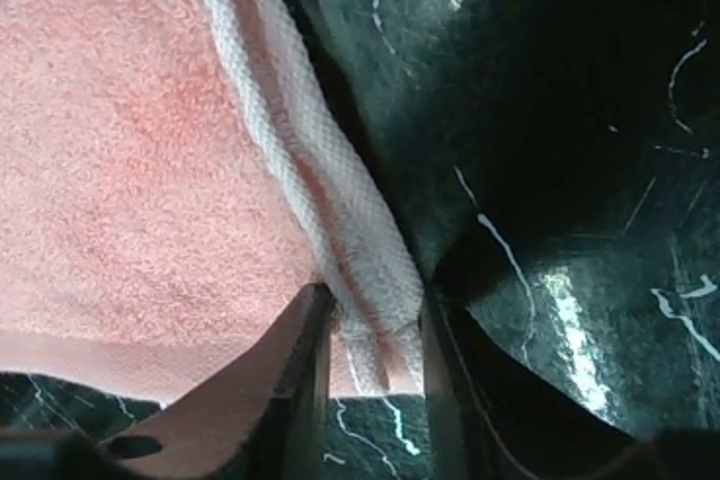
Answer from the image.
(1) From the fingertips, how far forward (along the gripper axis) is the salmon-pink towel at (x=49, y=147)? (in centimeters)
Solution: 2.8cm ahead.
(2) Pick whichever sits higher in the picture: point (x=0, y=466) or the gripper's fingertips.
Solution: In the picture, the gripper's fingertips appear higher than point (x=0, y=466).
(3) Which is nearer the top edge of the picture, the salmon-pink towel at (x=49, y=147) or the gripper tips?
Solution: The salmon-pink towel at (x=49, y=147) is closer to the top edge than the gripper tips.
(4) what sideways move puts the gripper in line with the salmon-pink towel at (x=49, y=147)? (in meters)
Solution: It's 0.067m left.
